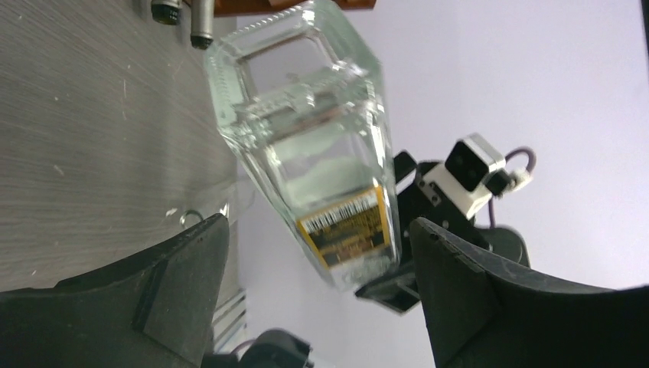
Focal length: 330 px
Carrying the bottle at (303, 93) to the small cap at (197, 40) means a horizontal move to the left in the frame.
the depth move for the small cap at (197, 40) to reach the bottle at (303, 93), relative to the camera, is closer
